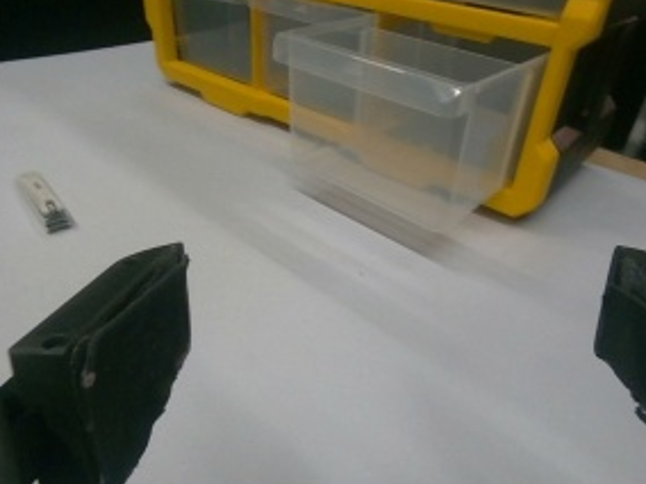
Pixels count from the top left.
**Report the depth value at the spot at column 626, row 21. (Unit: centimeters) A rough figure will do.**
Approximately 29 centimeters.

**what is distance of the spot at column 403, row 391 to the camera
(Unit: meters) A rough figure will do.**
Approximately 0.20 meters.

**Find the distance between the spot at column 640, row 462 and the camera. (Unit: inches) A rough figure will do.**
Approximately 7 inches.

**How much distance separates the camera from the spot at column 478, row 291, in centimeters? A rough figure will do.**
Approximately 26 centimeters.

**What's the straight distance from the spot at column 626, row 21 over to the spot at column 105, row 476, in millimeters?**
Approximately 353 millimeters.

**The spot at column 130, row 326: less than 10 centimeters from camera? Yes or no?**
Yes.

